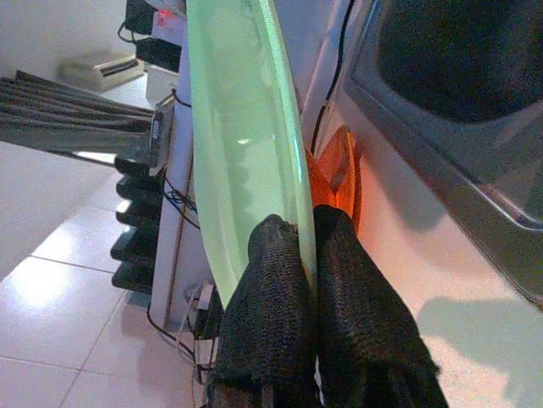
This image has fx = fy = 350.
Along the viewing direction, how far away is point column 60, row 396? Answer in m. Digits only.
0.687
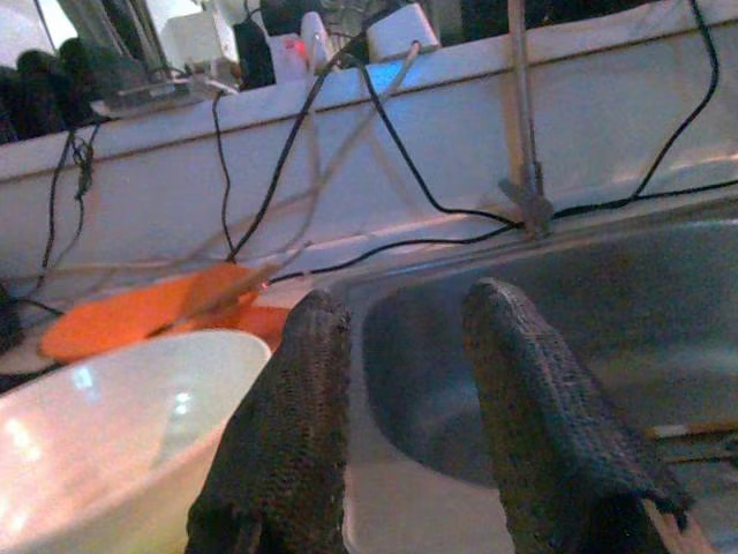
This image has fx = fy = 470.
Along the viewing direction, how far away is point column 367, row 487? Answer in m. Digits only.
0.236
